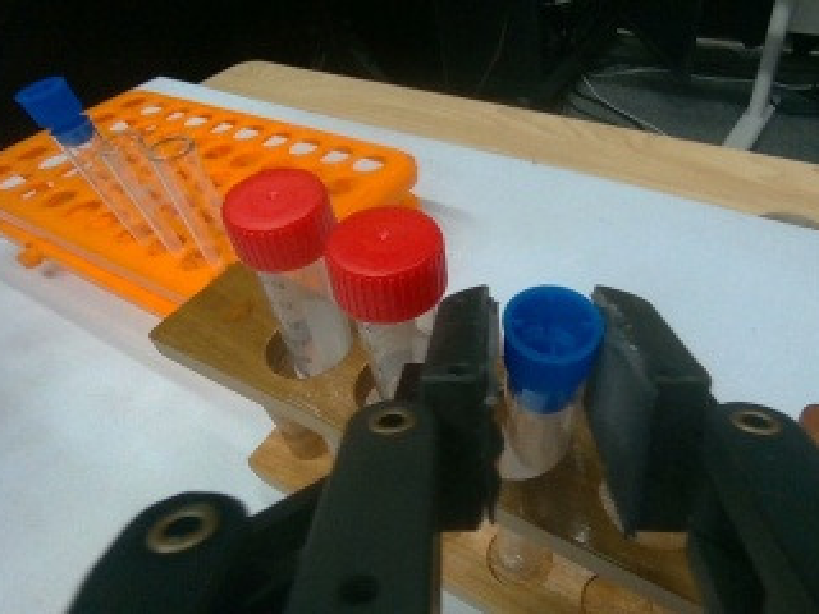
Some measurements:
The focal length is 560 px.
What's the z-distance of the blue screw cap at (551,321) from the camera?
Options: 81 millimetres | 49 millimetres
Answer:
81 millimetres
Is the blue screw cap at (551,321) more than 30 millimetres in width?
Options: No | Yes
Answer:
No
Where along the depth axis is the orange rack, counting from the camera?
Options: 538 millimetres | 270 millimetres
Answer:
270 millimetres
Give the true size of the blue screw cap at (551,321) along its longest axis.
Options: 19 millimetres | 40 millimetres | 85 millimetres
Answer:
19 millimetres
